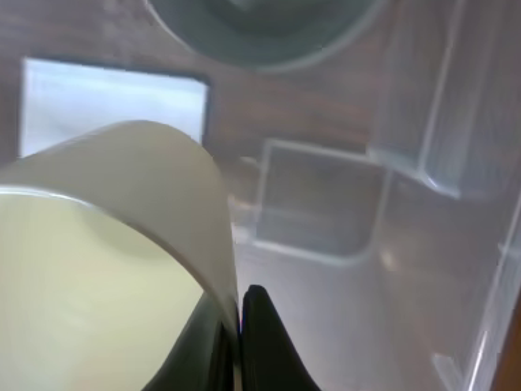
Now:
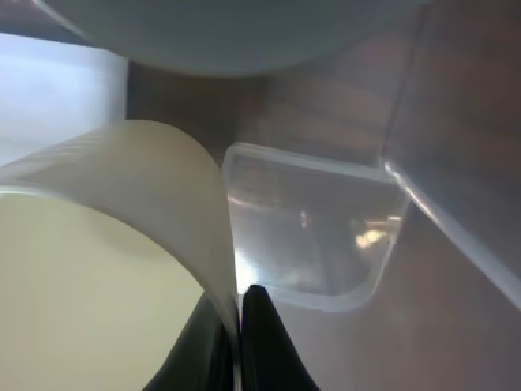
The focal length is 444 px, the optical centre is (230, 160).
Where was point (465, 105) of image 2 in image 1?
[420, 111]
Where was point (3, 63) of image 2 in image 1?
[131, 90]
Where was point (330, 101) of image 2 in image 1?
[331, 110]
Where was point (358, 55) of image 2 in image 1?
[346, 80]
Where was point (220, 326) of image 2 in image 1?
on the gripper
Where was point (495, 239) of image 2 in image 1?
[456, 208]
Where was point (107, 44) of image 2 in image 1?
[206, 56]
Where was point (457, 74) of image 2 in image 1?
[411, 90]
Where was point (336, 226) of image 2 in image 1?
[341, 198]
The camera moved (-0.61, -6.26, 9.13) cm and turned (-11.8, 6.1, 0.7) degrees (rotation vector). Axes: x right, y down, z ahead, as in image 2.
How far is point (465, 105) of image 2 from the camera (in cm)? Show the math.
Match in image 1: (420, 111)
Lens distortion: small
Corrected for the turn = (420, 111) rotated by (11.8, -6.1, -0.7) degrees = (372, 17)
Disparity in x = 372 - 465 = -93 px
Pixels from centre = 372 - 230 = 142 px
Depth = (focal length · move right - pixels from centre · move ahead) / disparity = (444 · (-0.61) - 142 · 9.13) / (-93) = (-270.84 - 1296.46) / (-93) = -1567.3 / (-93) = 16.9 cm
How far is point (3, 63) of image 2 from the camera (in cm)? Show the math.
Match in image 1: (131, 90)
Lens distortion: small
Corrected for the turn = (131, 90) rotated by (11.8, -6.1, -0.7) degrees = (71, -11)
Disparity in y = -11 - 63 = -74 px
Pixels from centre = -11 - 160 = -171 px
Depth = (focal length · move down - pixels from centre · move ahead) / disparity = (444 · (-6.26) - (-171) · 9.13) / (-74) = (-2779.44 - (-1561.23)) / (-74) = -1218.21 / (-74) = 16.5 cm
